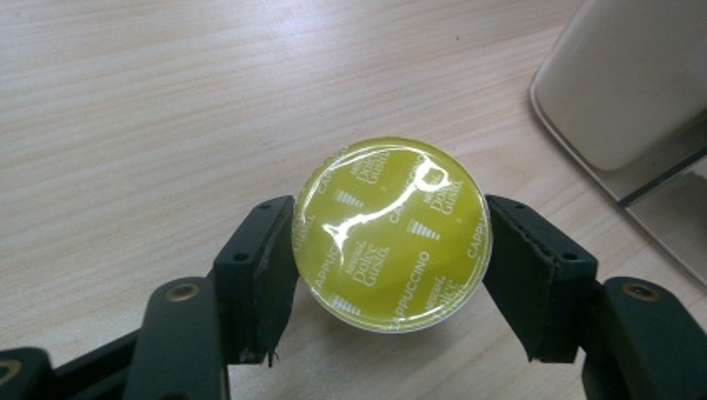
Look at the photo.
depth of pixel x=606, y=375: 6 centimetres.
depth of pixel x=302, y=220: 9 centimetres.
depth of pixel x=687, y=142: 13 centimetres.
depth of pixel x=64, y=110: 15 centimetres.
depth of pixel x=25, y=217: 13 centimetres.
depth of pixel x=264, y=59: 18 centimetres.
